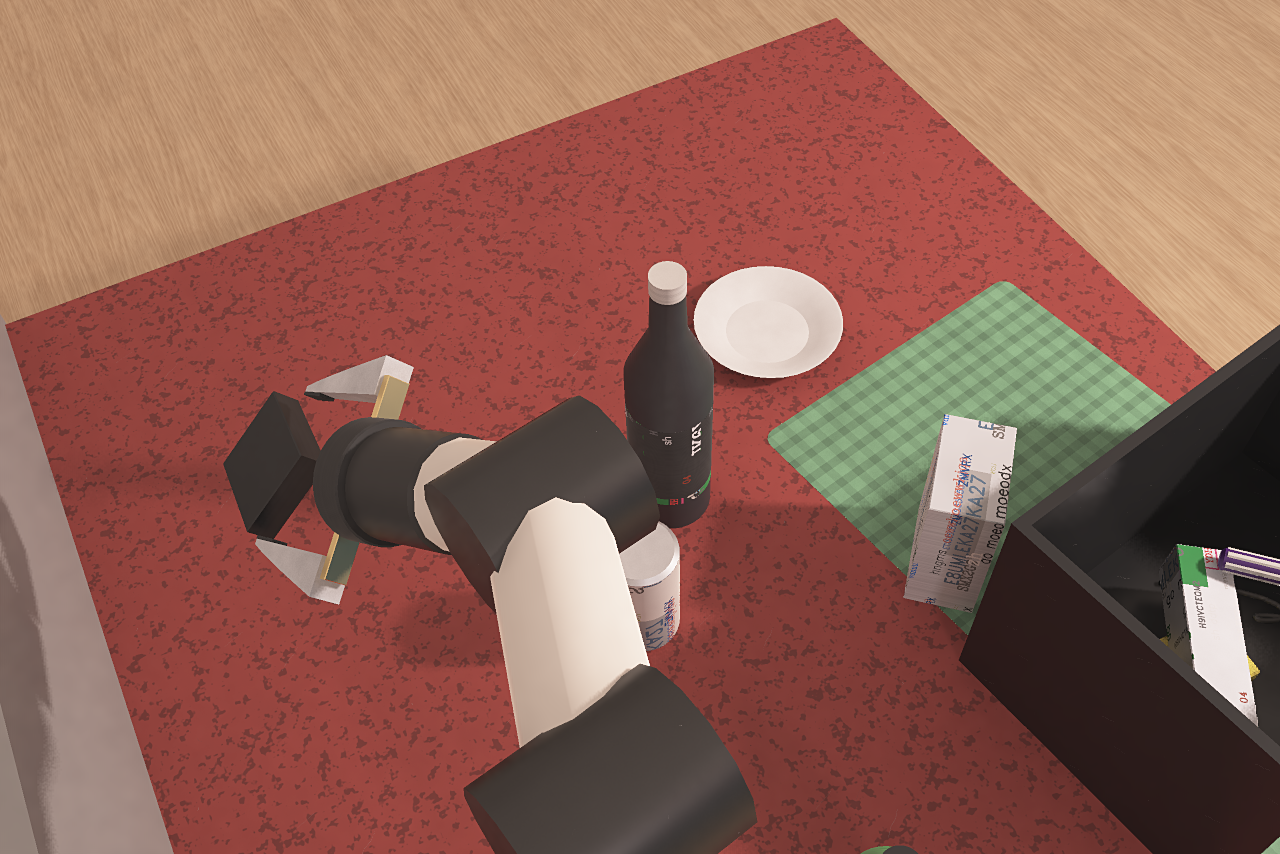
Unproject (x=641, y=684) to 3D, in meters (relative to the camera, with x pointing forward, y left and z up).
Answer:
(0.526, -0.001, -0.107)

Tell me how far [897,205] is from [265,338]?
0.712 meters

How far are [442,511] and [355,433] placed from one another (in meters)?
0.128

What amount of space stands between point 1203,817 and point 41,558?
908 millimetres

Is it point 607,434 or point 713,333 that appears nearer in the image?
point 607,434

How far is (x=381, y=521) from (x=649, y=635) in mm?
421

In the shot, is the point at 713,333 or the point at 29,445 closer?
the point at 29,445

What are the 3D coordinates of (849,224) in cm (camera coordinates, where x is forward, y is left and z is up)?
(142.3, -23.5, 22.7)

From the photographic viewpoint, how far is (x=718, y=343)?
4.292 feet

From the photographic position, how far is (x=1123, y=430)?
4.074 feet

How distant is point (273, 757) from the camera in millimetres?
1063

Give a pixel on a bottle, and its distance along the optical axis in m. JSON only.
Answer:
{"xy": [671, 401], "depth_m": 1.037}

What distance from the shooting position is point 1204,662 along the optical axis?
1.009 meters

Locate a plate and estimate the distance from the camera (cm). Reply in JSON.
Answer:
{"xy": [768, 322], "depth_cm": 133.3}

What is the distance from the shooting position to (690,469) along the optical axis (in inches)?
44.04

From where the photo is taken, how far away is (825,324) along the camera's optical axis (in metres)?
1.317

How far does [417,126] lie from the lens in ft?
8.388

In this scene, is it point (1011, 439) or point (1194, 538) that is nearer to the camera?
point (1011, 439)

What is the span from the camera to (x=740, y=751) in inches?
41.55
